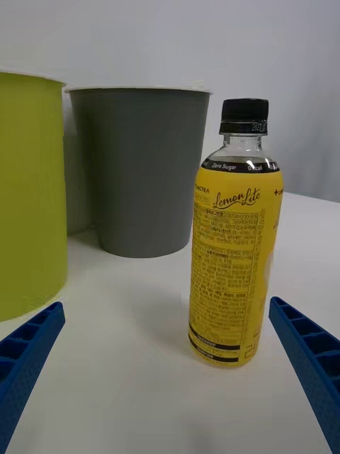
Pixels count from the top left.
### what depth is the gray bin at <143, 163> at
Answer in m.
0.360 m

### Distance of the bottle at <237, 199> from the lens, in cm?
17.8 cm

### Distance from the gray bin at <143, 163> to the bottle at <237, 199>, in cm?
20.9 cm

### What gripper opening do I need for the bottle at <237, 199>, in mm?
58 mm

